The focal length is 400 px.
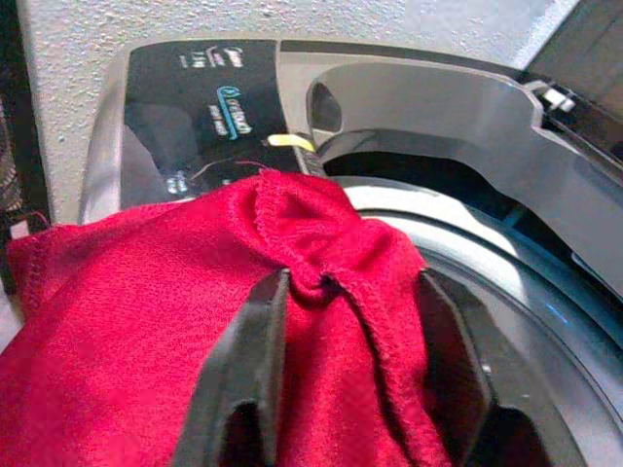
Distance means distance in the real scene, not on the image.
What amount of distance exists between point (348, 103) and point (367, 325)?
0.832 ft

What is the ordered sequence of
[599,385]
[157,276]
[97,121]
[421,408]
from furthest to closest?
1. [599,385]
2. [97,121]
3. [157,276]
4. [421,408]

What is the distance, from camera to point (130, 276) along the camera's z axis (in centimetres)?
11.6

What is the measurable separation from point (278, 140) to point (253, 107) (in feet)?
0.113

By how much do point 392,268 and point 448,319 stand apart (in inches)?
0.90

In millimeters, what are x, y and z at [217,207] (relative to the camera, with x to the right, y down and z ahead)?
(-29, -7, 121)

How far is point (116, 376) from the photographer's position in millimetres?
98

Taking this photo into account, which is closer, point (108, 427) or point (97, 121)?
point (108, 427)

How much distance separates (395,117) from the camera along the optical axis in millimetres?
349

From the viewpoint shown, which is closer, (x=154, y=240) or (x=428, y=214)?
(x=154, y=240)

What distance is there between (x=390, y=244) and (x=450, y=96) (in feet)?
0.979

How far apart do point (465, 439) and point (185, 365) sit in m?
0.066

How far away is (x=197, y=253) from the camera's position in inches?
4.67

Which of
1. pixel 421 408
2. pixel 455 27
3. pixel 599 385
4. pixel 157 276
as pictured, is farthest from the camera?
pixel 455 27

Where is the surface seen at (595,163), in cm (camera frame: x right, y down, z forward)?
(23.8, -5.5, 32.8)

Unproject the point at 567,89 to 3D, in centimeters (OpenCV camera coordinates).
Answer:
(23.7, -13.0, 36.2)

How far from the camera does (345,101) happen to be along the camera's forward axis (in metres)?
0.309

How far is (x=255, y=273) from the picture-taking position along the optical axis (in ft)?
0.370

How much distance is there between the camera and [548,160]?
0.354 m

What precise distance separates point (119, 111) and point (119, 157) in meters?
0.039

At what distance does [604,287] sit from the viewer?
1.159 feet

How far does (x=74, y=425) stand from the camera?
0.301 feet

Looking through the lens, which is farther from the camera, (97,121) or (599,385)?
(599,385)
